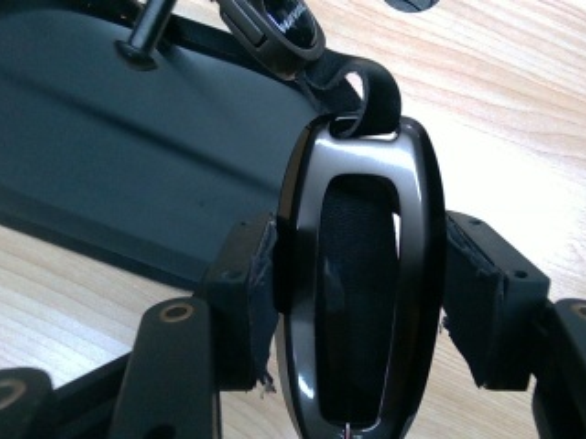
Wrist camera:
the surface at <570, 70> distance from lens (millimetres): 252
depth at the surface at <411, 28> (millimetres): 261
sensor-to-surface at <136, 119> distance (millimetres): 272
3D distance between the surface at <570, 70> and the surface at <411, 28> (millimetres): 111
